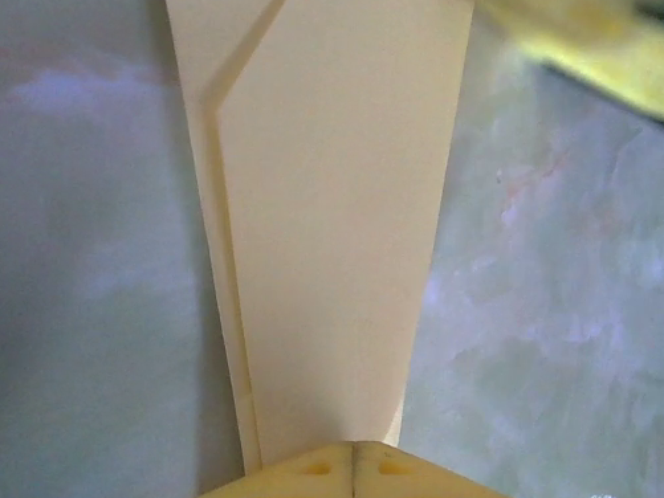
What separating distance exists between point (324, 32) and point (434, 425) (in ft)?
0.263

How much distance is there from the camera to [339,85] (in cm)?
8.4

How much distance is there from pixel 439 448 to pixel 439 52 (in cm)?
8.2

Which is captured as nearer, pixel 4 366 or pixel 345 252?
pixel 4 366

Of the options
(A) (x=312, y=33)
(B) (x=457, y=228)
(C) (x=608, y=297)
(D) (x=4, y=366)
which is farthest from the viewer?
(C) (x=608, y=297)

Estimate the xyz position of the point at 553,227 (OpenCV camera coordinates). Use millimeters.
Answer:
(58, -6, 135)

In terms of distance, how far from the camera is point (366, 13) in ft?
0.281

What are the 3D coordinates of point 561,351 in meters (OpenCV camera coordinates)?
(0.065, 0.029, 0.144)

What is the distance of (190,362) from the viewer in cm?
7.4

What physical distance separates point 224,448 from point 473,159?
0.075 metres

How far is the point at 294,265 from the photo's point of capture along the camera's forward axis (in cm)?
8.2

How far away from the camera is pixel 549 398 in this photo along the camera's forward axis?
0.142 meters

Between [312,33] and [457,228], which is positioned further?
[457,228]

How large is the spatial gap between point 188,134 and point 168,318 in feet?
0.082

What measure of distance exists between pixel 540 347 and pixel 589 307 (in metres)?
0.028

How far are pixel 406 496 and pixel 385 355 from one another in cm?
3.1

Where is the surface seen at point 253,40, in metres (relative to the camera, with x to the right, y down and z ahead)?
(-0.011, -0.029, 0.075)

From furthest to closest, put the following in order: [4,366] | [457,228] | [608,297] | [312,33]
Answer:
[608,297] > [457,228] > [312,33] > [4,366]

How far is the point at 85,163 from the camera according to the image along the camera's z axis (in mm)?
63

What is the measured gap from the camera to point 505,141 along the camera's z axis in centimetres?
11.7

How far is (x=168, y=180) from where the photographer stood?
0.229 ft

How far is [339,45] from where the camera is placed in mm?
83

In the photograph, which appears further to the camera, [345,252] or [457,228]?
[457,228]
